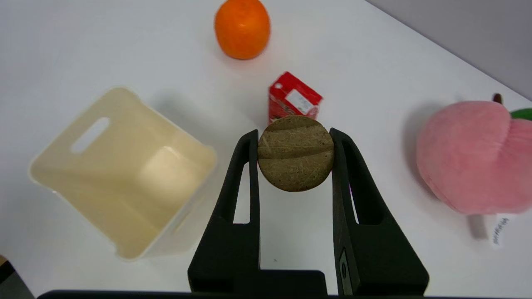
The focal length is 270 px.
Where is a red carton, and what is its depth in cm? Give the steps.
Position in the image: (294, 99)
Edge pixels: (269, 98), (322, 98)
Apparent size = 322 − 269 = 53 px
True size ≈ 5.4 cm
Distance = focal length × true size / apparent size = 270 × 5.4 / 53 = 27.5 cm
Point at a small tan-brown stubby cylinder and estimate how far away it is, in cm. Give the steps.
Position in the image: (296, 145)
Edge pixels: (295, 115), (295, 191)
Apparent size = 191 − 115 = 76 px
True size ≈ 2.8 cm
Distance = focal length × true size / apparent size = 270 × 2.8 / 76 = 9.9 cm
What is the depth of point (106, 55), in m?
0.39
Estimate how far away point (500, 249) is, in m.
0.30
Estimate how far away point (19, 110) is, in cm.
35.7
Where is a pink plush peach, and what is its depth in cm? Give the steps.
Position in the image: (474, 154)
Edge pixels: (474, 101), (474, 213)
Apparent size = 213 − 101 = 112 px
True size ≈ 11.2 cm
Distance = focal length × true size / apparent size = 270 × 11.2 / 112 = 27.0 cm
